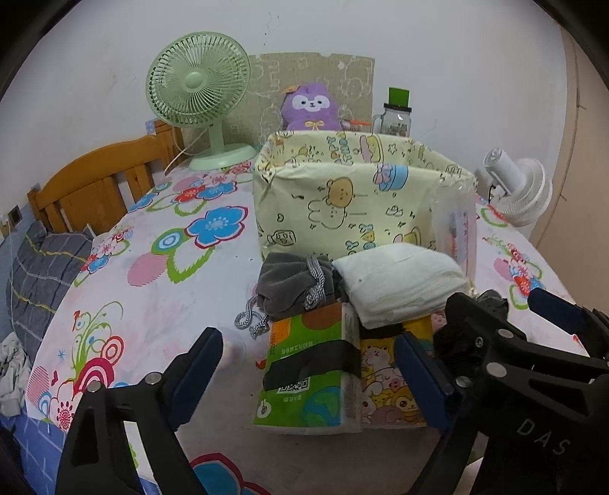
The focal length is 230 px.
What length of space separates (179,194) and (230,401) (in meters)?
0.377

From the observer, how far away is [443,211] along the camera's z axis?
15.8 cm

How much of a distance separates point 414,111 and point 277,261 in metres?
0.696

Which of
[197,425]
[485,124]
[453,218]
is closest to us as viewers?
[197,425]

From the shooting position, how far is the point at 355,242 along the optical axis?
0.199 meters

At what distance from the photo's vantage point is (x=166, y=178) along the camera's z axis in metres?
0.455

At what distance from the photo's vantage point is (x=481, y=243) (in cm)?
25.2

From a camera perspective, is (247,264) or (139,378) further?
(247,264)

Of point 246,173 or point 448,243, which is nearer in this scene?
point 448,243

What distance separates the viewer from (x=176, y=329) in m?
0.167

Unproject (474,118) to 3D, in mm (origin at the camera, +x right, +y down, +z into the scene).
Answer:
(586, -516, 538)

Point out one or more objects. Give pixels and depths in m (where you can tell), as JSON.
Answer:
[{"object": "wooden headboard", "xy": [95, 187]}, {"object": "yellow cartoon-print fabric box", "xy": [354, 198], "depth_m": 0.167}, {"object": "glass jar", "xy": [396, 118]}, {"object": "green fan", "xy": [202, 95], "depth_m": 0.324}, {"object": "grey drawstring pouch", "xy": [293, 286], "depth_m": 0.155}, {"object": "purple plush", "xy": [310, 107], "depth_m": 0.462}]

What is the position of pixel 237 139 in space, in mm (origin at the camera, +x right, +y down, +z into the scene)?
(-201, -365, 586)

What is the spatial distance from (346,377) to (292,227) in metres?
0.119

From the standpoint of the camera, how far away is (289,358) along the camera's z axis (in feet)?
0.411

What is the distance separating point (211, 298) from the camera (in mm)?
193

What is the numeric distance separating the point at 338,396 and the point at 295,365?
0.033 meters

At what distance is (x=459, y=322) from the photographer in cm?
9.3
